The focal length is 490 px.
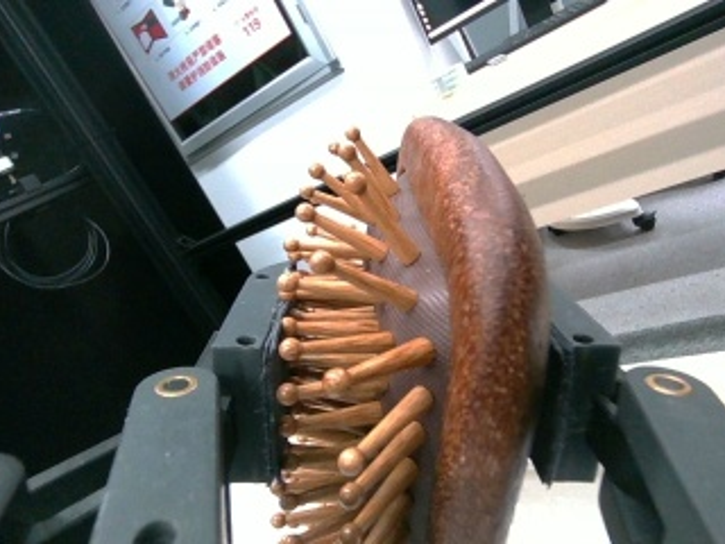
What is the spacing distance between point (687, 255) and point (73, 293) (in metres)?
1.699

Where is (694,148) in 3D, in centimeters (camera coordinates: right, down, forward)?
(73.3, -27.3, 109.6)

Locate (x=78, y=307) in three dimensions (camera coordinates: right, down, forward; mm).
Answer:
(-750, 93, 1276)

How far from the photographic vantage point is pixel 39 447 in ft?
3.826

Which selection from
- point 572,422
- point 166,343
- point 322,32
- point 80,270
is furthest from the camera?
point 166,343

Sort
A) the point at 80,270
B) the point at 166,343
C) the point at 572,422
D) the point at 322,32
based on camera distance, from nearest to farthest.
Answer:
the point at 572,422, the point at 322,32, the point at 80,270, the point at 166,343

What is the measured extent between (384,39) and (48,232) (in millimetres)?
989

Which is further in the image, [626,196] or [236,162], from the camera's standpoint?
[236,162]

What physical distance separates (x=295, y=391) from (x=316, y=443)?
0.010 m

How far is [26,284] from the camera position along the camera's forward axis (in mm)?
1202

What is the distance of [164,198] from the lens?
1349mm

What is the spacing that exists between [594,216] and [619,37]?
79.4 centimetres

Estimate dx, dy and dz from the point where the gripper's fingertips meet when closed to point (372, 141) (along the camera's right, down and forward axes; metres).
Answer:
(0.020, -0.348, 1.178)

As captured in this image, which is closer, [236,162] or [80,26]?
[80,26]

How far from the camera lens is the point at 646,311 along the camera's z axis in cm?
131.1

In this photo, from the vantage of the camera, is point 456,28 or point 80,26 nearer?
point 80,26

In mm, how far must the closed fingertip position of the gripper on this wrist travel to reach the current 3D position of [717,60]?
1215

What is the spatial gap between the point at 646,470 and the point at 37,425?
1.421 m

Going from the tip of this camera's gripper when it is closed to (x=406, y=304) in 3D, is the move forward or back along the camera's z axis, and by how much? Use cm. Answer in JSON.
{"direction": "back", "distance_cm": 2.4}

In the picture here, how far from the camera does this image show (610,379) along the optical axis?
81 millimetres

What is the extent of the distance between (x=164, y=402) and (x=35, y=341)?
138.1 cm

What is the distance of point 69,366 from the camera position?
1.241 m

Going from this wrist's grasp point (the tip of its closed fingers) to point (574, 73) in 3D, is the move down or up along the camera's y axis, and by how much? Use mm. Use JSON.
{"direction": "up", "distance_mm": 335}

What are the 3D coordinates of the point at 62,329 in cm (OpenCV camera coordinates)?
(-77.2, 14.9, 124.3)

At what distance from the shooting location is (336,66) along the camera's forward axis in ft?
4.014

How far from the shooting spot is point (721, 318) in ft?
3.825

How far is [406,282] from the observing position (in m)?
0.091
